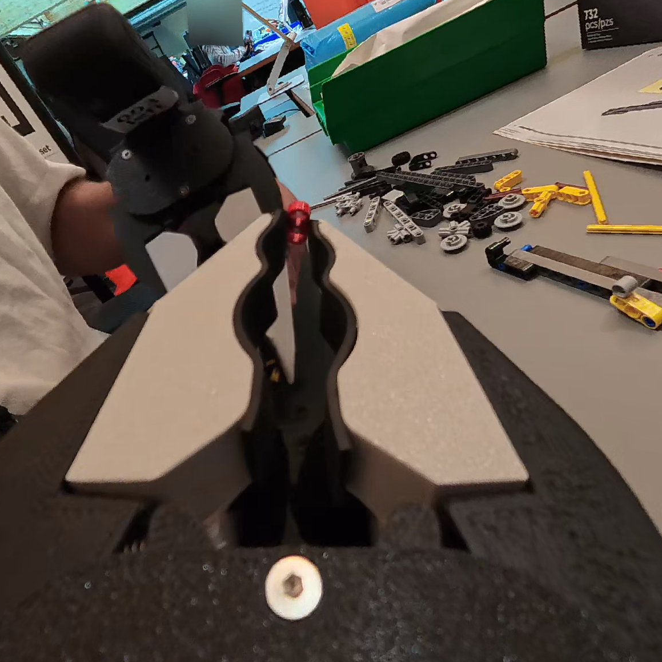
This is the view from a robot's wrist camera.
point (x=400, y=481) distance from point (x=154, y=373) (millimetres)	45
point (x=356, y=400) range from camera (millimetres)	79
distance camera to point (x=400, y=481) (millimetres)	70
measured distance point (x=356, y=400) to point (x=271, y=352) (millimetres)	155
